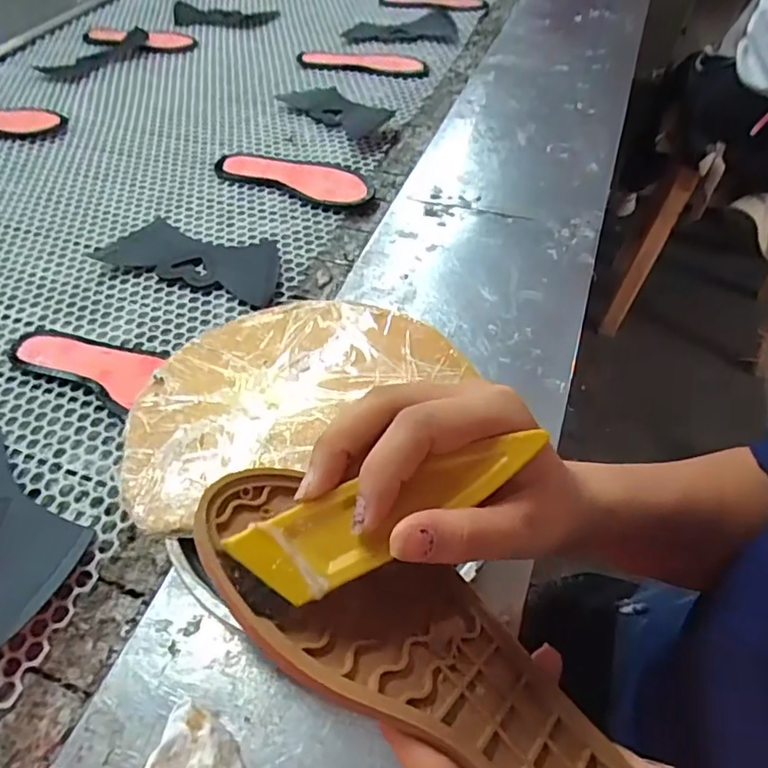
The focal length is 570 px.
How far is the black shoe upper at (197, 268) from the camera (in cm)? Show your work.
Edge pixels: (94, 251), (271, 302)
True size ≈ 21.1 cm
Size in the image = √((271 − 94)² + (302 − 251)²) = 184 px
Depth = focal length × true size / size in the image = 570 × 21.1 / 184 = 65.4 cm
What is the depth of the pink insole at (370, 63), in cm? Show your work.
Edge pixels: (297, 56), (428, 68)
True size ≈ 22.8 cm
Size in the image = √((428 − 297)² + (68 − 56)²) = 132 px
Depth = focal length × true size / size in the image = 570 × 22.8 / 132 = 98.5 cm
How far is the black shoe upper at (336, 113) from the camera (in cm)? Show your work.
Edge pixels: (279, 94), (375, 133)
True size ≈ 15.7 cm
Size in the image = √((375 − 279)² + (133 − 94)²) = 104 px
Depth = focal length × true size / size in the image = 570 × 15.7 / 104 = 86.0 cm
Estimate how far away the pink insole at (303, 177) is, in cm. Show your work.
Edge pixels: (216, 162), (373, 194)
True size ≈ 21.0 cm
Size in the image = √((373 − 216)² + (194 − 162)²) = 160 px
Depth = focal length × true size / size in the image = 570 × 21.0 / 160 = 74.8 cm
